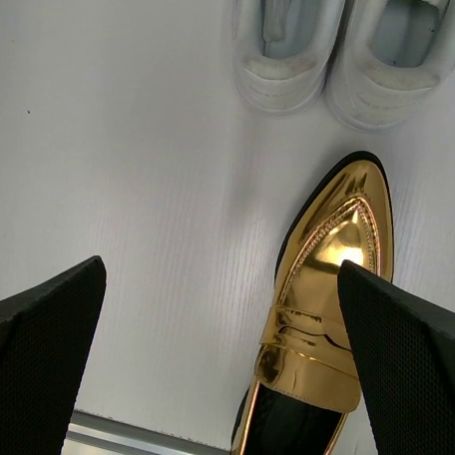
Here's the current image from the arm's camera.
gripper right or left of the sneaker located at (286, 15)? Left
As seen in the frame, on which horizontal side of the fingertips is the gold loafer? Right
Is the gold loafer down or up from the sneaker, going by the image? Down
